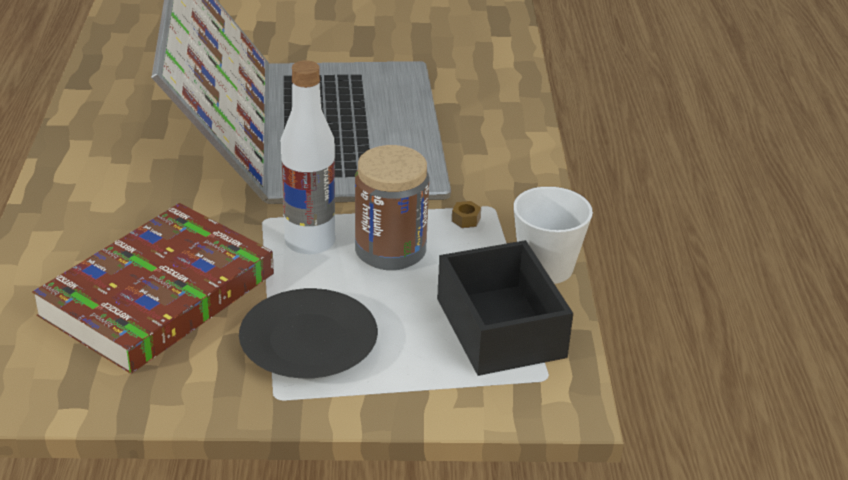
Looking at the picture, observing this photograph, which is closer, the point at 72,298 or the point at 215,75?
the point at 72,298

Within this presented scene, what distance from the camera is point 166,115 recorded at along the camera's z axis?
1.72m

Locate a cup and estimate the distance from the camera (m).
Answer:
[553, 216], 1.471 m

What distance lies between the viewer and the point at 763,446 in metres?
2.09

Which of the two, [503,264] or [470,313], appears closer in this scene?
[470,313]

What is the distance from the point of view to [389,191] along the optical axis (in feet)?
4.56

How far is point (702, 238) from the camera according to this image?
2559 millimetres

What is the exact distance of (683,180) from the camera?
2729 millimetres

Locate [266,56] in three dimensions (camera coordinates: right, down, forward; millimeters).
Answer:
(-233, -271, 1863)

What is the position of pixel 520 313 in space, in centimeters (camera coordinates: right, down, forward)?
(10.7, 8.1, 139.7)

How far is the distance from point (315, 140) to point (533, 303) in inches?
11.86

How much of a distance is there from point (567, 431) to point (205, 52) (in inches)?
27.46

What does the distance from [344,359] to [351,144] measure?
1.373 ft

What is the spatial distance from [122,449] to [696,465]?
1.11 meters

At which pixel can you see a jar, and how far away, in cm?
(391, 207), 139.7 cm

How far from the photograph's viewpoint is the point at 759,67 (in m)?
3.16

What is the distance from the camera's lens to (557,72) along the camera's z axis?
10.172 feet

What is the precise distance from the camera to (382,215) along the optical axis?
4.610ft

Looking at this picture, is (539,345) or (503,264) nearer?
(539,345)
